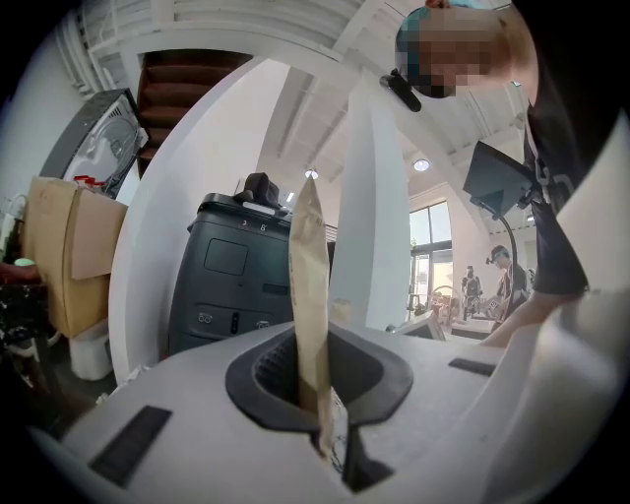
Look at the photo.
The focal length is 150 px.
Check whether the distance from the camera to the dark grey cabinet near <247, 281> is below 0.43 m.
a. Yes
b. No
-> b
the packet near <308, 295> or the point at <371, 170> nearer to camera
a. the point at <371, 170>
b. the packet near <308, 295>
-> b
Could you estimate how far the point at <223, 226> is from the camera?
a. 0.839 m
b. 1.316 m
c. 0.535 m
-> c
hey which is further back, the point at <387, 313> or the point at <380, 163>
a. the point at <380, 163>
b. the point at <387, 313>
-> a
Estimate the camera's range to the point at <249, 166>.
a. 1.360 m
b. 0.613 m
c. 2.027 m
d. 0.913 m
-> c
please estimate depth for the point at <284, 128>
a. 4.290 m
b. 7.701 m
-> a
